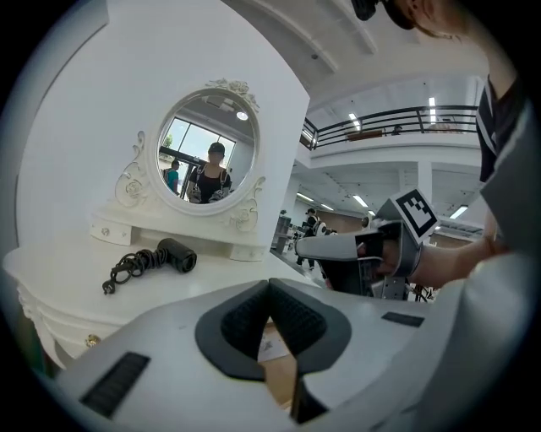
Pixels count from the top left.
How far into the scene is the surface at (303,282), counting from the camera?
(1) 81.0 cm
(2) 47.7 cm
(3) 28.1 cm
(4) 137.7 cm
(2)

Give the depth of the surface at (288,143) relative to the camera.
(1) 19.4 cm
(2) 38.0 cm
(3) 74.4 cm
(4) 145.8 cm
(3)

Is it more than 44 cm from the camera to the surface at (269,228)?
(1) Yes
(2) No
(1)

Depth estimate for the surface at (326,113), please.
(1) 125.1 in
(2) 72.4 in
(1)

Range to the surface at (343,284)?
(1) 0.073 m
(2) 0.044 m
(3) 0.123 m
(3)

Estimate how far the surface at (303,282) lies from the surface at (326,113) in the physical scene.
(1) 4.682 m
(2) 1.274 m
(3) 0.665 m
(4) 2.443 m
(1)

